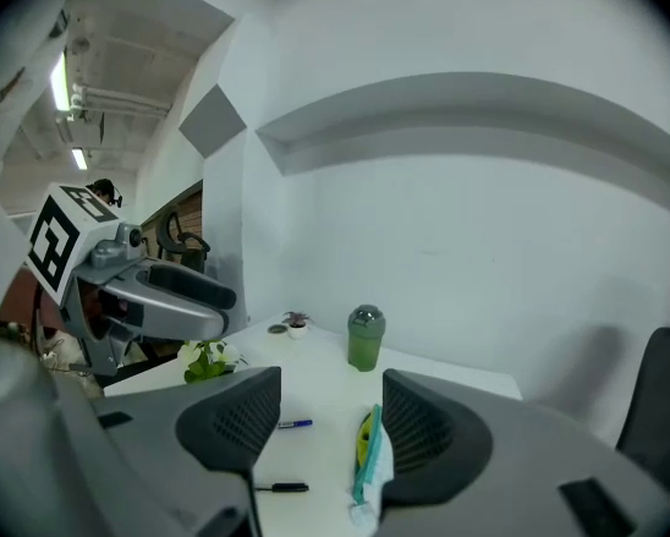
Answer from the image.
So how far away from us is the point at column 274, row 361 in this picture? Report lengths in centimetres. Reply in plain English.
The depth is 42.3 cm.
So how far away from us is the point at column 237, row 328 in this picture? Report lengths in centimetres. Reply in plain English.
The depth is 71.3 cm.
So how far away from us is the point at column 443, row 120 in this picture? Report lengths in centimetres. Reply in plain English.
The depth is 41.2 cm.
